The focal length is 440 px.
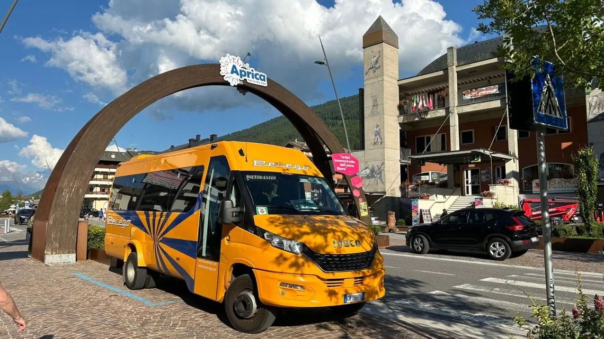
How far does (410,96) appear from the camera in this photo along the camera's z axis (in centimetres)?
4066

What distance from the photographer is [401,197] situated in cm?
3731

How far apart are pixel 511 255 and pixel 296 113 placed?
31.8 feet

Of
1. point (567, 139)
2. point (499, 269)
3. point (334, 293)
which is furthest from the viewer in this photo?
point (567, 139)

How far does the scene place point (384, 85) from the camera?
36.8 m

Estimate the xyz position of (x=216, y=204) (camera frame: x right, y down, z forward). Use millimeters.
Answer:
(-1293, 540, 6633)

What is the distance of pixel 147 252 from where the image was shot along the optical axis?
343 inches

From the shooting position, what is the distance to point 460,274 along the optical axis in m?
11.1

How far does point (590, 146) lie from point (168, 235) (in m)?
28.9

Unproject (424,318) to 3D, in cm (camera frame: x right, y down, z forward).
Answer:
(186, 228, 665)

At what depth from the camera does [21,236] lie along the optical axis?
28969 mm

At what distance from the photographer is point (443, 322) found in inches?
252

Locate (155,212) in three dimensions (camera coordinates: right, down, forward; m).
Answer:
(-2.90, 0.86, 8.63)

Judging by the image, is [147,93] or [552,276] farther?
[147,93]

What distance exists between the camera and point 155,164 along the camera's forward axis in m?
9.40

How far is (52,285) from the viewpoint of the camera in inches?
369

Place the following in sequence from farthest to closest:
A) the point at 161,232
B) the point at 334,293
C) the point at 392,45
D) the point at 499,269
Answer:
the point at 392,45
the point at 499,269
the point at 161,232
the point at 334,293

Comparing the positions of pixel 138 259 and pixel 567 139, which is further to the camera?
pixel 567 139

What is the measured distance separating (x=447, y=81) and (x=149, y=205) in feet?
109

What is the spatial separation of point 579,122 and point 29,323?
35.6 meters

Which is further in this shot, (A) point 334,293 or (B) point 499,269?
(B) point 499,269

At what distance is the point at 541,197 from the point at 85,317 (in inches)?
250

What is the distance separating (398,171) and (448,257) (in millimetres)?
22958
